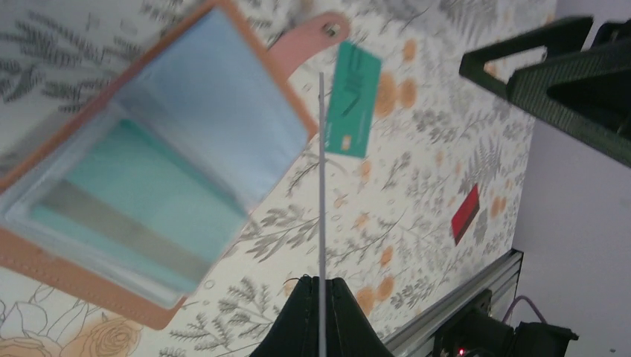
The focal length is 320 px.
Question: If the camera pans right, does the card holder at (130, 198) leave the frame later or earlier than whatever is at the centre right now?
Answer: earlier

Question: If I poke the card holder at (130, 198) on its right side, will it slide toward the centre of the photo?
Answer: no

